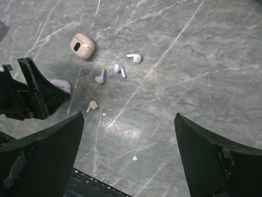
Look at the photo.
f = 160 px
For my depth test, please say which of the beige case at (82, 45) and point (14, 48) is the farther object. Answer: point (14, 48)
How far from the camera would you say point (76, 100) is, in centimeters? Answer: 35.4
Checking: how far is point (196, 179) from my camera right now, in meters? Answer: 0.096
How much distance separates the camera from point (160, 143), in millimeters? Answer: 299
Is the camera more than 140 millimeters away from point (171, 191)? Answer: yep
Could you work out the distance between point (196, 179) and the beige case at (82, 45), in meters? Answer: 0.313
